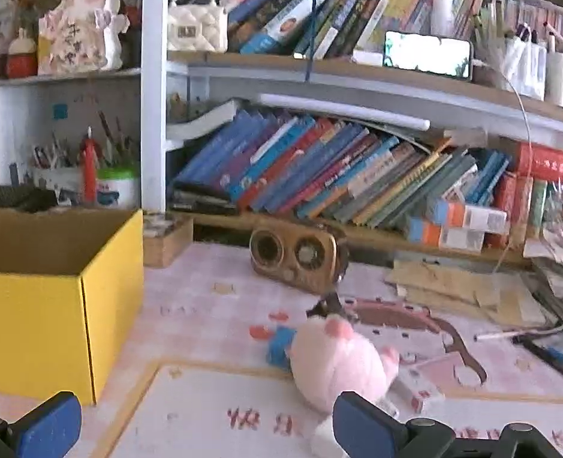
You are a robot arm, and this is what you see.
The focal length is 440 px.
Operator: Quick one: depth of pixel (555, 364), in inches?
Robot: 18.2
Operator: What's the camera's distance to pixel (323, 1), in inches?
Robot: 28.6
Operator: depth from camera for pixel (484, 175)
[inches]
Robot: 30.8
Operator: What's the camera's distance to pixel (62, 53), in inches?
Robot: 27.6
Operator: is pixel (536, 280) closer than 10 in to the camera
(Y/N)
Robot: N
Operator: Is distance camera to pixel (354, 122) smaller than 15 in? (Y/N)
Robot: N
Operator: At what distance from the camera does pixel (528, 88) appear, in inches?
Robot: 25.5
